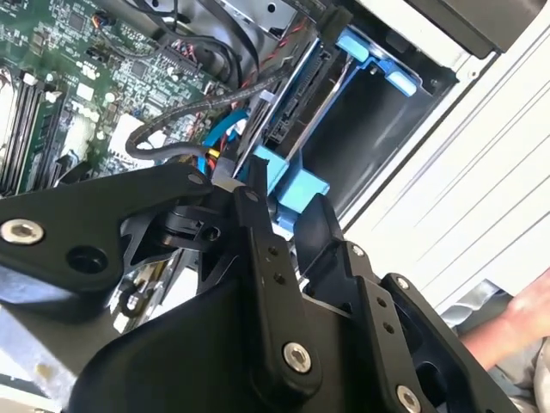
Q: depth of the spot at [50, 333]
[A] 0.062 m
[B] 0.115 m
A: [A] 0.062 m
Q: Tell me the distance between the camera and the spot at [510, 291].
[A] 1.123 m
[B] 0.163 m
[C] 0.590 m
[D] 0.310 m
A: [C] 0.590 m
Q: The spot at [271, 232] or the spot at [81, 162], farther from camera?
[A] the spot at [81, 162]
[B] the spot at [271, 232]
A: [A] the spot at [81, 162]
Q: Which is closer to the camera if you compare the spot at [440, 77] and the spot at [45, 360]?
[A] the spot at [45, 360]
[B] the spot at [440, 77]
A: [A] the spot at [45, 360]
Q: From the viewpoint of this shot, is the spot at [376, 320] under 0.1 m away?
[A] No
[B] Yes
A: [B] Yes
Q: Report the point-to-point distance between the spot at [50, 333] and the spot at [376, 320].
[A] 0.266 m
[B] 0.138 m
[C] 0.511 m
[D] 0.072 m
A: [D] 0.072 m
